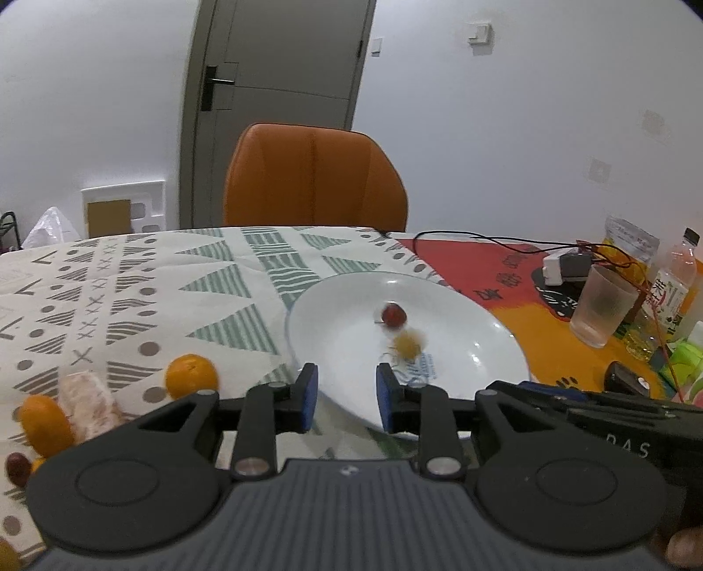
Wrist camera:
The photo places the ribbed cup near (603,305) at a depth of 13.8 inches.
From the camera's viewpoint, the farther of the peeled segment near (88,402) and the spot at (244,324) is the spot at (244,324).
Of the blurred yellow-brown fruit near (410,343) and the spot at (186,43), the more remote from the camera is the spot at (186,43).
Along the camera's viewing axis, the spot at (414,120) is 47.0 inches out.
